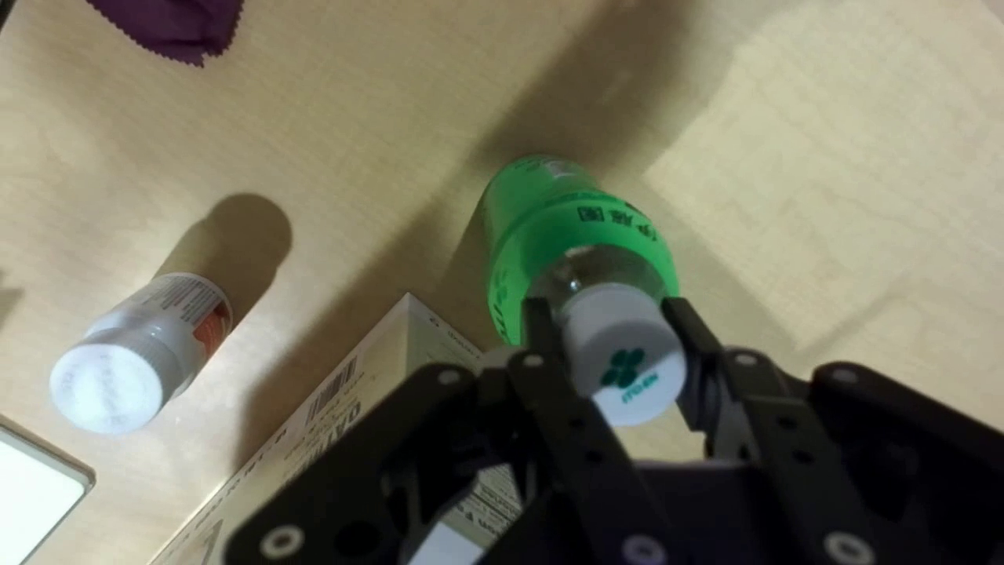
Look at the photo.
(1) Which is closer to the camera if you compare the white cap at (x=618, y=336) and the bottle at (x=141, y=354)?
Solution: The white cap
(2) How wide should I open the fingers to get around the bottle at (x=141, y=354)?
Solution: 4.9 centimetres
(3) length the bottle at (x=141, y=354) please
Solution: 9.7 centimetres
